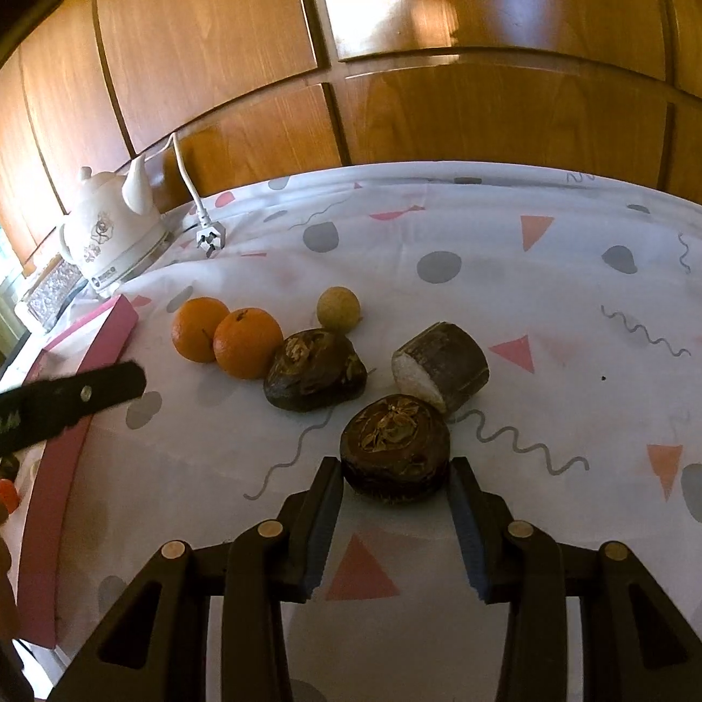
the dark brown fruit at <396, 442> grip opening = 0.039 m
